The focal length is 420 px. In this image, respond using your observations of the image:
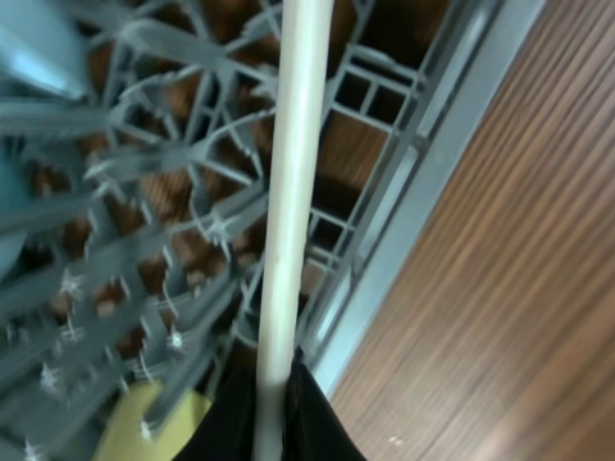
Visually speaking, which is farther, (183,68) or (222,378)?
(222,378)

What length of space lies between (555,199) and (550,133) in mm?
33

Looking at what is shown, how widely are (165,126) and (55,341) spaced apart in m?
0.170

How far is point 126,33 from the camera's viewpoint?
0.449 ft

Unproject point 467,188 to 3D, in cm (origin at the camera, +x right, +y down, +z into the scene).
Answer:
(8.2, -2.2, 22.4)

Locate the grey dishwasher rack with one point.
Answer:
(121,256)

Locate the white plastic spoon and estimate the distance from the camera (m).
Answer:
(294, 167), 0.069 m

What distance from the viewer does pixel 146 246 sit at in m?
0.243

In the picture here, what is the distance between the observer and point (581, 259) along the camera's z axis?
225 mm

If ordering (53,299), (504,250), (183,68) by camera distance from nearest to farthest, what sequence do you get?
(183,68), (504,250), (53,299)

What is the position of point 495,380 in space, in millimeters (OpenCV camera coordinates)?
(107, 87, 249)

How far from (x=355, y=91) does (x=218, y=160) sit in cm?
8.0

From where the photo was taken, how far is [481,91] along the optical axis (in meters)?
0.117

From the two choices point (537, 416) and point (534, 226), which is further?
point (537, 416)

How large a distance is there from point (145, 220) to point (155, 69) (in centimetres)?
8.9

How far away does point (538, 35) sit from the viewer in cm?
20.1

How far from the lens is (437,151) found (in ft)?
0.404

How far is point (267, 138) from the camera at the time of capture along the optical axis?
216mm

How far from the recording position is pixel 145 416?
182mm
